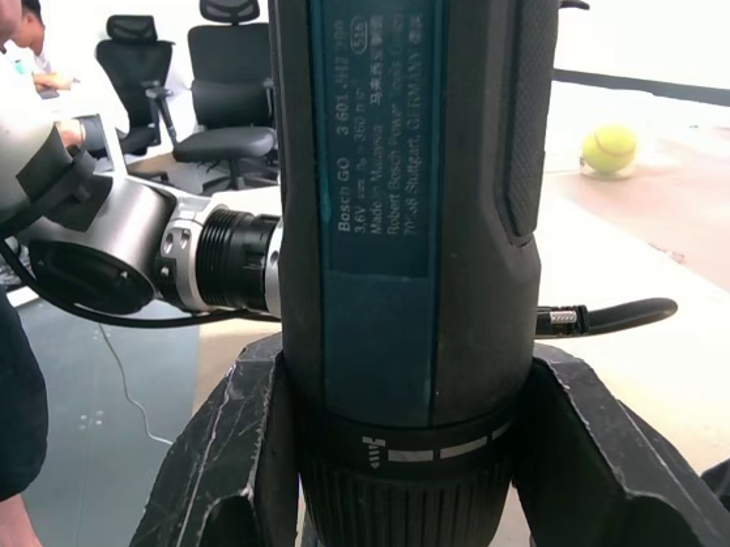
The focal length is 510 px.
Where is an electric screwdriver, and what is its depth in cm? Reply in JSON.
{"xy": [412, 157], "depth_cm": 6.0}
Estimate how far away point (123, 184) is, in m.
0.266
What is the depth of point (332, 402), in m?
0.073
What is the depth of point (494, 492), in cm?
8.1
